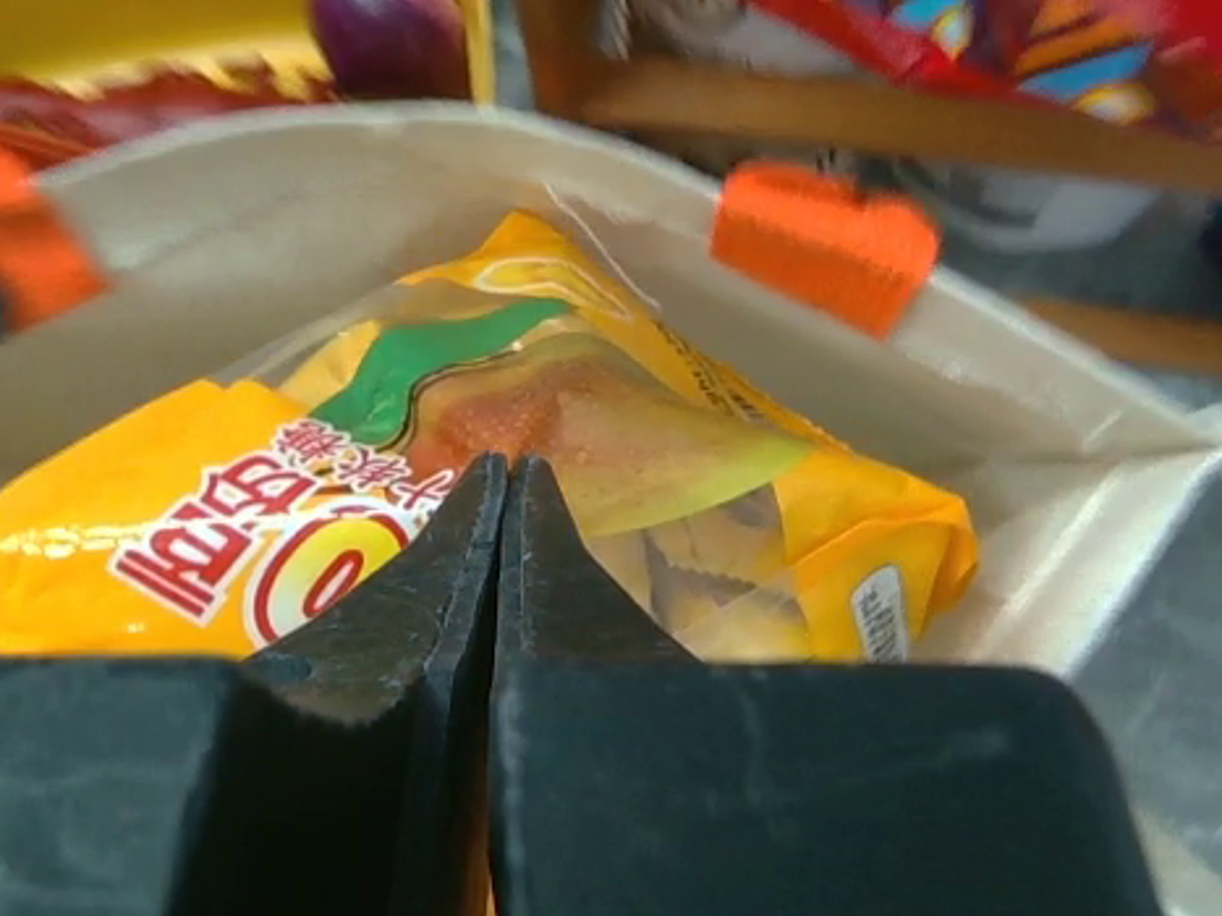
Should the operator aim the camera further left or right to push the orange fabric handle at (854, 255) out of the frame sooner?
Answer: left
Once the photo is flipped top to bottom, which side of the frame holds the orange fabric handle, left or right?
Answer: right
